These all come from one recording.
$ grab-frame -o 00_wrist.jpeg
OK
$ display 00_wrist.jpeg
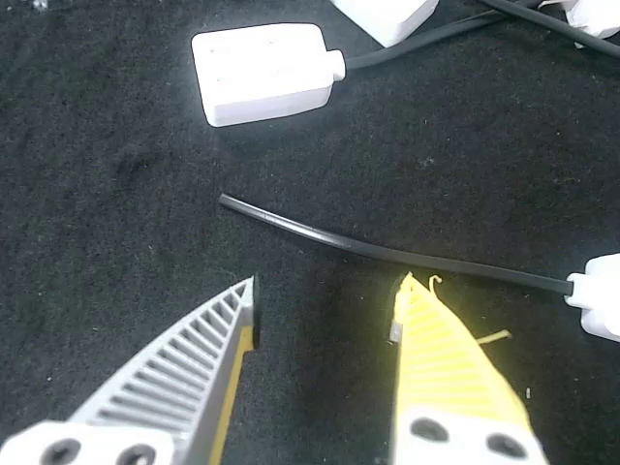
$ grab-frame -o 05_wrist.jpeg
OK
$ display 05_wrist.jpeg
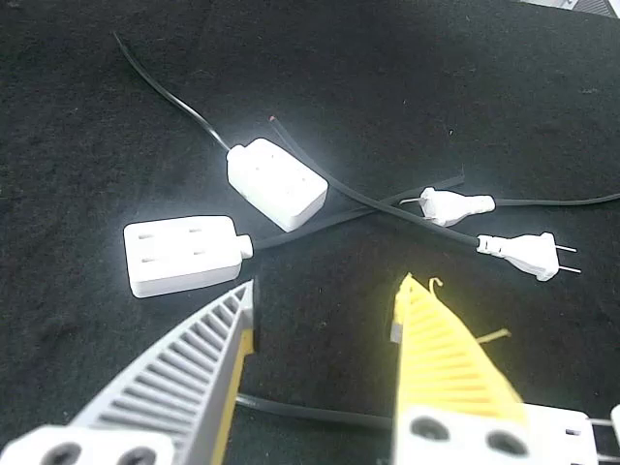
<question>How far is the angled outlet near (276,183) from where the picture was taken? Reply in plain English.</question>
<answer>The angled outlet near (276,183) appears at a camera distance of 220 mm.</answer>
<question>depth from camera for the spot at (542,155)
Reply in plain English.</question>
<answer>In this image, the depth of the spot at (542,155) is roughly 276 mm.</answer>
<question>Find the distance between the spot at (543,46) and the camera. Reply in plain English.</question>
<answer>The spot at (543,46) is at a depth of 339 mm.</answer>
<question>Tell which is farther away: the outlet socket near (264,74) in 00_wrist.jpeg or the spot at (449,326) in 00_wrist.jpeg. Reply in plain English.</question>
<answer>Comparing the spot at (449,326) in 00_wrist.jpeg and the outlet socket near (264,74) in 00_wrist.jpeg, the more distant object is the outlet socket near (264,74) in 00_wrist.jpeg.</answer>
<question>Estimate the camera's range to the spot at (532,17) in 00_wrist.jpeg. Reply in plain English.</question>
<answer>From the lens, the spot at (532,17) in 00_wrist.jpeg is about 172 mm away.</answer>
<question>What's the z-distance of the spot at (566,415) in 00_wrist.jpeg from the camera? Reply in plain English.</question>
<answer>The z-distance from the camera to the spot at (566,415) in 00_wrist.jpeg is 149 mm.</answer>
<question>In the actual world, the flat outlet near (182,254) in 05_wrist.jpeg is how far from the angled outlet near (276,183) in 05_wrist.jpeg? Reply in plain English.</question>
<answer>The direct distance between the flat outlet near (182,254) in 05_wrist.jpeg and the angled outlet near (276,183) in 05_wrist.jpeg works out to 59 mm.</answer>
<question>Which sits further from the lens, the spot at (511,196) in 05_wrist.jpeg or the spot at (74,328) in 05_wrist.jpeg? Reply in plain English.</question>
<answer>Comparing the spot at (511,196) in 05_wrist.jpeg and the spot at (74,328) in 05_wrist.jpeg, the more distant object is the spot at (511,196) in 05_wrist.jpeg.</answer>
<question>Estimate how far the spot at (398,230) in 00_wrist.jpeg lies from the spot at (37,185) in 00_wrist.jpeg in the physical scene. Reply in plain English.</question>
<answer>The spot at (398,230) in 00_wrist.jpeg lies at a distance from the spot at (37,185) in 00_wrist.jpeg of about 138 mm.</answer>
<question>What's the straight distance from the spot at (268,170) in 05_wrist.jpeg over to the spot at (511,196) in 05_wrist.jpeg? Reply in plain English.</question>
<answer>The direct distance between the spot at (268,170) in 05_wrist.jpeg and the spot at (511,196) in 05_wrist.jpeg works out to 142 mm.</answer>
